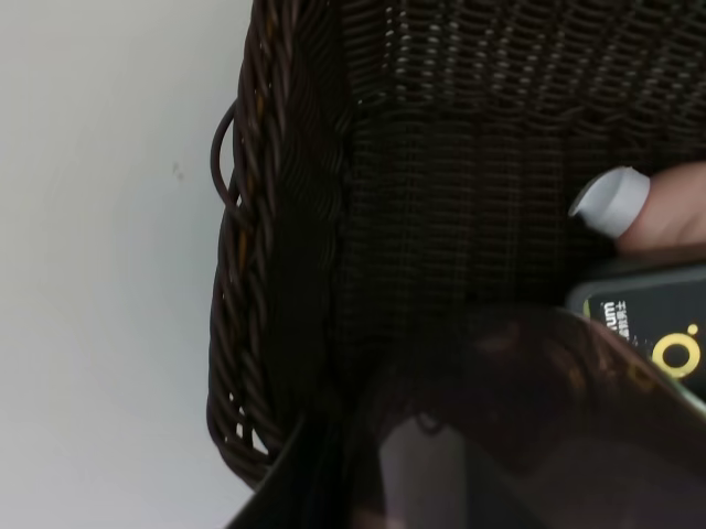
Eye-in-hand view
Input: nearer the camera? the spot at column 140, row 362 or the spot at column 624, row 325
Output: the spot at column 624, row 325
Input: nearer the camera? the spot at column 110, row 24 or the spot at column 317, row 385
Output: the spot at column 317, row 385
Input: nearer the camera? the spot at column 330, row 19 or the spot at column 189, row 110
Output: the spot at column 330, row 19
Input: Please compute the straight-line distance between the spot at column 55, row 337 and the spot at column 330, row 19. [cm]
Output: ~17.0 centimetres
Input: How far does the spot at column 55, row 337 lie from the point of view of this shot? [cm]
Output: ~28.1 centimetres
